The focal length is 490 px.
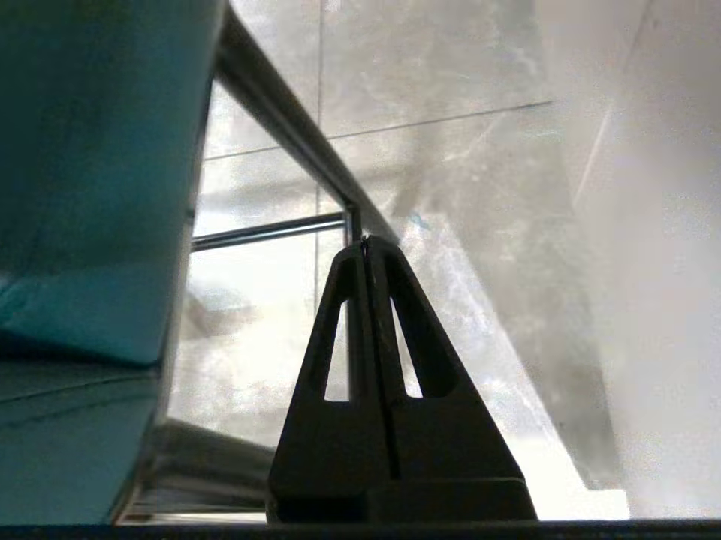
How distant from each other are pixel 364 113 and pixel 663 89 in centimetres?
57.2

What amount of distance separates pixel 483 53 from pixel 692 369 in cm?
65.5

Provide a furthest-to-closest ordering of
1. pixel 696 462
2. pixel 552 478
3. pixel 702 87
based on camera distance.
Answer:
1. pixel 552 478
2. pixel 696 462
3. pixel 702 87

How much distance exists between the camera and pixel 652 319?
34.7 centimetres

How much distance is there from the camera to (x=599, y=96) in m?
0.425

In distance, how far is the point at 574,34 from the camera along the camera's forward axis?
501 mm

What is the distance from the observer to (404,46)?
84.3cm

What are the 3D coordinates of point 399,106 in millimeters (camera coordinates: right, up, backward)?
(62, 269, -802)

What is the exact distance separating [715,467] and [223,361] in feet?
1.920

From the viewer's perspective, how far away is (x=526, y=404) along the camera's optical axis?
602 mm

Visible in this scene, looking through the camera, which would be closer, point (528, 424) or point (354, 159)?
point (528, 424)

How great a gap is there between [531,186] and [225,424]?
21.49 inches

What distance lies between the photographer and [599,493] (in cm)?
55.4

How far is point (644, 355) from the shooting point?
376 millimetres

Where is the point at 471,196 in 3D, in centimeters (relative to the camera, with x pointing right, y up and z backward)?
(15.9, 10.7, -71.6)

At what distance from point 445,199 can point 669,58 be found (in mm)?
451

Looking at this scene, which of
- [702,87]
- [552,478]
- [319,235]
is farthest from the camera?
[319,235]

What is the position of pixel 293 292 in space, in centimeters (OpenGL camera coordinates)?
(-10.2, -3.4, -72.2)

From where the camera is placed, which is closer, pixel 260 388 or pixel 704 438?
pixel 704 438

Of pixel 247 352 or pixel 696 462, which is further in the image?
pixel 247 352

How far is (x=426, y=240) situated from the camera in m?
0.708

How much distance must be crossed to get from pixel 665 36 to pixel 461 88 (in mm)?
532

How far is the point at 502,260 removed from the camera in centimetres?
67.3
